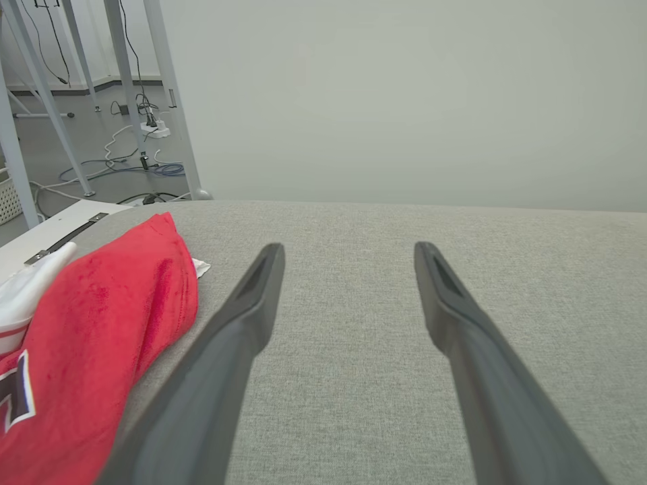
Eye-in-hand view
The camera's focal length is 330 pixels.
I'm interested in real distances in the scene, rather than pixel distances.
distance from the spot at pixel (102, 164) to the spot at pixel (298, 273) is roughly 155.2 cm
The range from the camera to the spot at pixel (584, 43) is 49.1 cm.
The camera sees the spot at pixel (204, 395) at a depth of 6.3 cm.
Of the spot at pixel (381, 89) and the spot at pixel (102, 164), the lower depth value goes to the spot at pixel (381, 89).
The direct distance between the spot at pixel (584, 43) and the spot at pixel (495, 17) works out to 15.7 cm.
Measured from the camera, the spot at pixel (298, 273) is 32.7 cm away.
